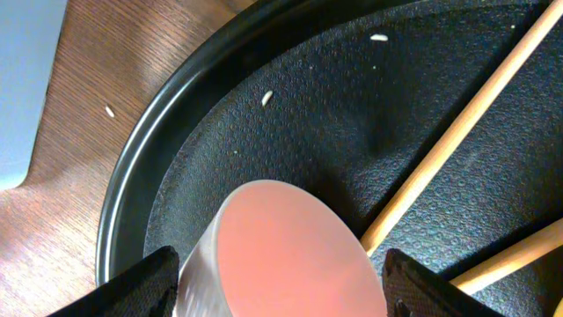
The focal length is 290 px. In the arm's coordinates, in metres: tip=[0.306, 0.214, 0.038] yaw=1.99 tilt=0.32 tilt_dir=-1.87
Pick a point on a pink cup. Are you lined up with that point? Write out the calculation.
Pink cup: at (278, 263)
Spot straight below the gripper: (283, 250)
Gap right in the picture ≈ -0.001 m
Gap up in the picture ≈ -0.004 m
Picture right, in the arm's axes = (cos(yaw), sin(yaw)) = (cos(1.99), sin(1.99)) = (-0.407, 0.913)
Picture up, in the arm's axes = (-sin(yaw), cos(yaw)) = (-0.913, -0.407)
Move = gap right × picture right + gap up × picture up = -0.001 × (-0.407, 0.913) + (-0.004) × (-0.913, -0.407) = (0.004, 0.001) m
Target = tip + move = (0.306, 0.214) + (0.004, 0.001) = (0.310, 0.215) m
Length of the move = √(0.004² + 0.001²) = 0.004 m
Lined up (within 0.02 m)? 0.004 < 0.02, so yes
